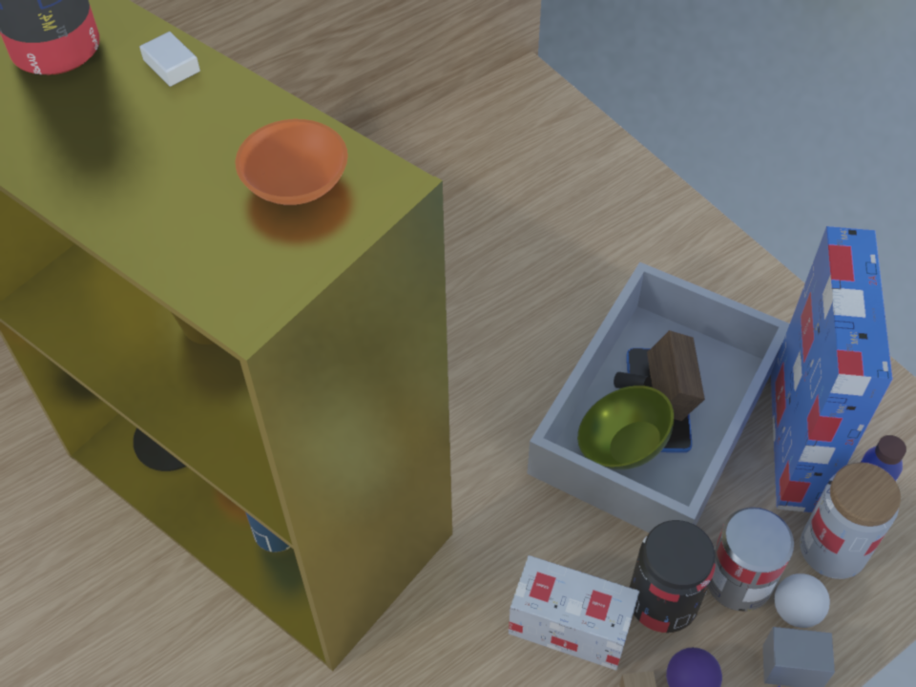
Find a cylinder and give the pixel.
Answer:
(631, 380)

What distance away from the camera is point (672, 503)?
125.9 cm

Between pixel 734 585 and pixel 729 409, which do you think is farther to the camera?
pixel 729 409

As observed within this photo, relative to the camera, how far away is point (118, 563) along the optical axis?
4.281ft

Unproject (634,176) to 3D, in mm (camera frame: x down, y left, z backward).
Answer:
(-237, -250, -1644)

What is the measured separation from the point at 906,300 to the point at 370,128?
4.022 feet

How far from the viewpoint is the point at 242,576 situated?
4.218 feet

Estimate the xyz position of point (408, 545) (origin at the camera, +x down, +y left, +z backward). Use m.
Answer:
(0.212, 0.052, -1.217)

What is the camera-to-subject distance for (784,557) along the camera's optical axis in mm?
1182

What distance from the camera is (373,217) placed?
0.829m

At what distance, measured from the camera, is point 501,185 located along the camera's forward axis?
5.370 feet

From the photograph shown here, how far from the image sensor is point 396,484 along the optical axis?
3.591ft

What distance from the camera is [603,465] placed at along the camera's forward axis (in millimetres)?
1321

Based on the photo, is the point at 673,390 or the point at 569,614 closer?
the point at 569,614

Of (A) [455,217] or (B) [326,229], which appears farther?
(A) [455,217]

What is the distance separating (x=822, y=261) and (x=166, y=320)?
679mm

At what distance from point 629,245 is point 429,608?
0.582 meters

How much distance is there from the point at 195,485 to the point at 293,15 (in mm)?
595
